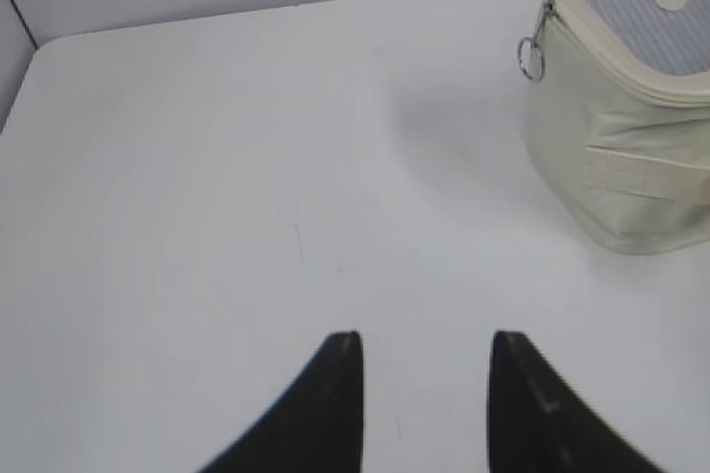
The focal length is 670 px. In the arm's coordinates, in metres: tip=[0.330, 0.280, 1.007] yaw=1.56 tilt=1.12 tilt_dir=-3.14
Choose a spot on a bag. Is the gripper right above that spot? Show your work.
Bag: at (655, 172)
Spot straight below the gripper: below the image
Gap right in the image ≈ 0.132 m
Gap up in the image ≈ 0.216 m
Image right, in the arm's axes = (cos(yaw), sin(yaw)) = (cos(1.56), sin(1.56)) = (0.011, 1.000)
Image up, in the arm's axes = (-sin(yaw), cos(yaw)) = (-1.000, 0.011)
Move = gap right × image right + gap up × image up = 0.132 × (0.011, 1.000) + 0.216 × (-1.000, 0.011) = (-0.215, 0.134) m
Goal = tip + move = (0.330, 0.280) + (-0.215, 0.134) = (0.115, 0.414) m
Length of the move = √((-0.215)² + 0.134²) = 0.253 m
Lined up (within 0.02 m)? 0.253 ≥ 0.02, so no
